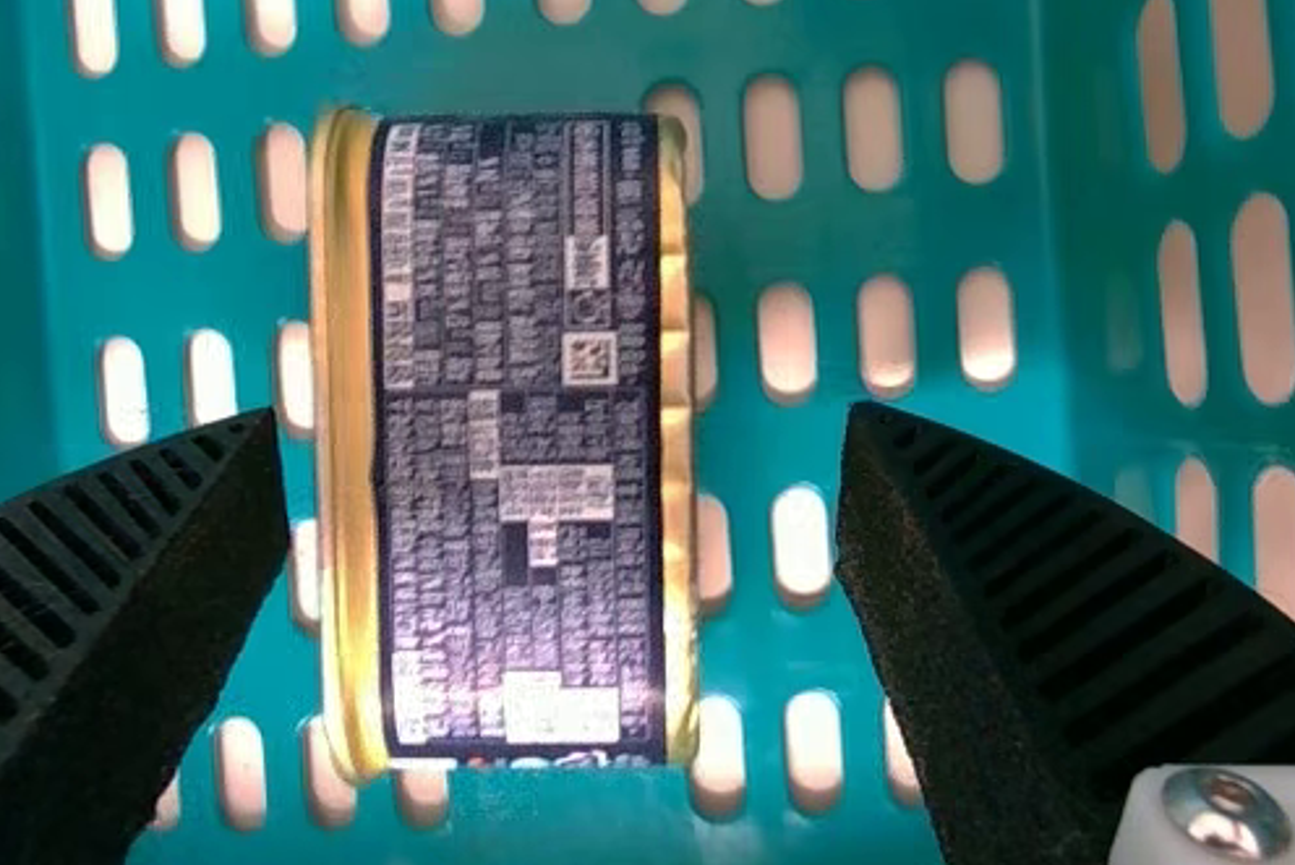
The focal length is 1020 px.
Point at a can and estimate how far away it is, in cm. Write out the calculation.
Location: (526, 445)
Edge pixels: (496, 118), (509, 761)
Span in the image = sqrt((509 - 496)^2 + (761 - 118)^2) = 643 px
Real span ≈ 8.8 cm
Depth = focal length * real span / span in the image = 1020 * 8.8 / 643 = 14.0 cm
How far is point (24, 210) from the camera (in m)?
0.19
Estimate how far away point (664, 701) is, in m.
0.14
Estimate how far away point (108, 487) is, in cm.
11.1
